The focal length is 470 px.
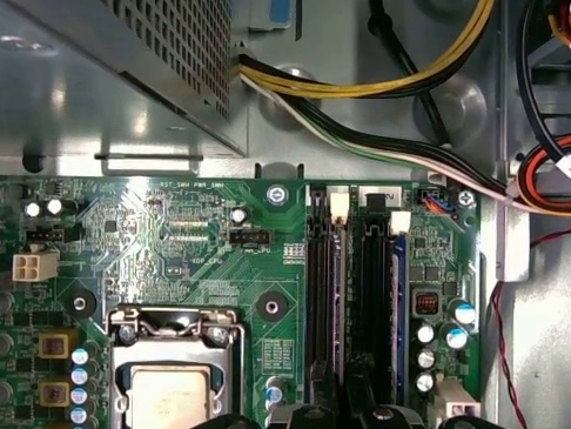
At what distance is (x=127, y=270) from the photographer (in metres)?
0.184

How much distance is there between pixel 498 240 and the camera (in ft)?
0.600

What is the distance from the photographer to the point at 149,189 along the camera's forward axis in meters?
0.184

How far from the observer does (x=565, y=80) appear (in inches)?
6.99

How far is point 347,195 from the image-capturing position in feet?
0.552

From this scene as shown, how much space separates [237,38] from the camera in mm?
166

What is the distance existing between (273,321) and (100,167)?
0.091m

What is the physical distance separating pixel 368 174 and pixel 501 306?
0.077 metres

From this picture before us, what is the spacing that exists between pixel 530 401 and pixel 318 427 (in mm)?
138

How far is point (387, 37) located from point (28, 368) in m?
0.193

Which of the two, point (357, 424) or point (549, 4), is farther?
point (549, 4)

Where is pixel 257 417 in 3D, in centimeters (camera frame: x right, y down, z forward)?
(-1.0, 7.8, 18.1)

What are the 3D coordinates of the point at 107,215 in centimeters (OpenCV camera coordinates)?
(-6.9, 0.0, 18.5)

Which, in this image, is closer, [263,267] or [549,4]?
[549,4]

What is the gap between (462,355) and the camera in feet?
0.571

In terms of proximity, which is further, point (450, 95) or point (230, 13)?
point (450, 95)

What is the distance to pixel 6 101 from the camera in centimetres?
8.6
